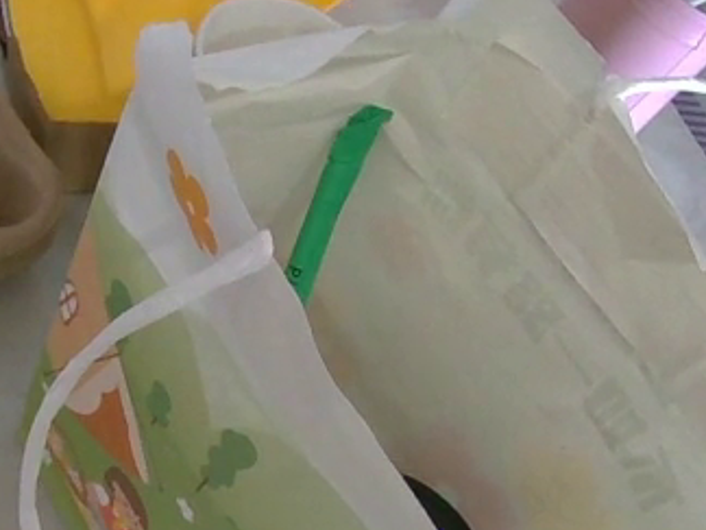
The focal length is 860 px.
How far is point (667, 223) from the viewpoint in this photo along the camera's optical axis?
0.826 ft

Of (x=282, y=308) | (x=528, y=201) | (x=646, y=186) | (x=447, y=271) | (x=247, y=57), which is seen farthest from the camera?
(x=447, y=271)

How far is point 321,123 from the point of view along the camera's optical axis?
0.304 metres

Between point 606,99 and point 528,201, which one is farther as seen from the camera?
point 528,201

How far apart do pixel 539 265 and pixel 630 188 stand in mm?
46

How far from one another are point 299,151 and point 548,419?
13.1cm

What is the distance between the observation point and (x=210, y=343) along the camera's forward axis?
0.676 feet

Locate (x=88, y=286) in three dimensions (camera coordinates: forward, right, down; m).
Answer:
(0.259, -0.081, 0.007)

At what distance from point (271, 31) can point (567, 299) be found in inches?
7.40

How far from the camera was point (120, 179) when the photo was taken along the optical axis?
0.725 feet

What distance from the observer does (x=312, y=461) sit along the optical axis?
19.4cm

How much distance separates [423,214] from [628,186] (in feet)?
0.271

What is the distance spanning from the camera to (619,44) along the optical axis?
0.566m

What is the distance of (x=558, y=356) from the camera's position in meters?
0.297

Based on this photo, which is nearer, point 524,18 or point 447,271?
point 524,18

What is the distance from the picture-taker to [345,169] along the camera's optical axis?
1.029ft

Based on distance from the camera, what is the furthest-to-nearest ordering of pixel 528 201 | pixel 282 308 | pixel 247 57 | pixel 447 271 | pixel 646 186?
pixel 447 271 → pixel 528 201 → pixel 646 186 → pixel 247 57 → pixel 282 308

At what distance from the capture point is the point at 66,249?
0.444 meters

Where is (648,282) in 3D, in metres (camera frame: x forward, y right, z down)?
(0.263, 0.089, 0.006)

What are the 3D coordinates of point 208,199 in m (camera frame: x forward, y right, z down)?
(0.182, -0.031, -0.014)

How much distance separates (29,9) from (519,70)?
1.034 ft

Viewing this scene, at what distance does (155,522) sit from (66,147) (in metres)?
0.224
